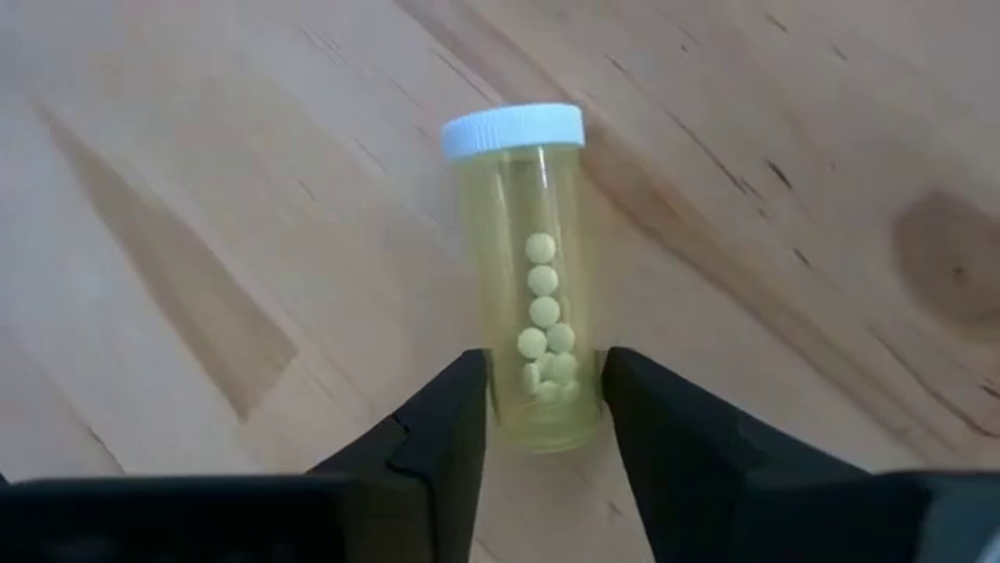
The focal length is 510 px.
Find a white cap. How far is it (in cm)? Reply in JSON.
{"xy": [514, 132], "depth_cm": 8.2}
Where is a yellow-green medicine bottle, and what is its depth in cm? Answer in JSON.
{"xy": [539, 297], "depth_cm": 8.8}
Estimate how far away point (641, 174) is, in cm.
9.1
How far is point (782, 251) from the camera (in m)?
0.087
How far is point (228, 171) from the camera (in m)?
0.113
